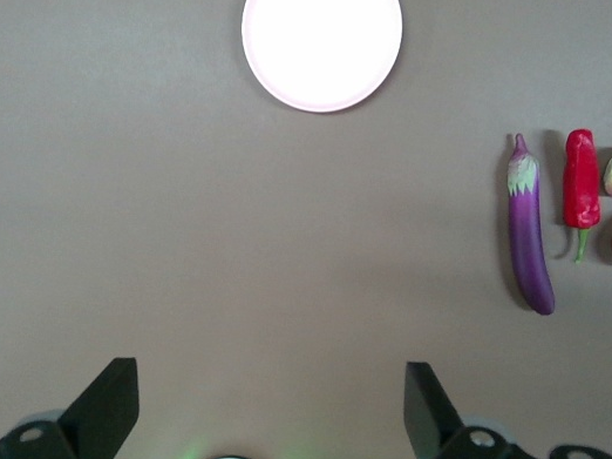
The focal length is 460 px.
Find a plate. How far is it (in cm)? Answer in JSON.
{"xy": [321, 17], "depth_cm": 57.2}
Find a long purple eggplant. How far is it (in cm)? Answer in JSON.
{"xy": [527, 251], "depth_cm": 60.0}
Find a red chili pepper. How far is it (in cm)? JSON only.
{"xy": [582, 210], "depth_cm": 58.7}
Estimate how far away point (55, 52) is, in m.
0.60
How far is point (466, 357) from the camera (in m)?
0.66
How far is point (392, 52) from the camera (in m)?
0.56
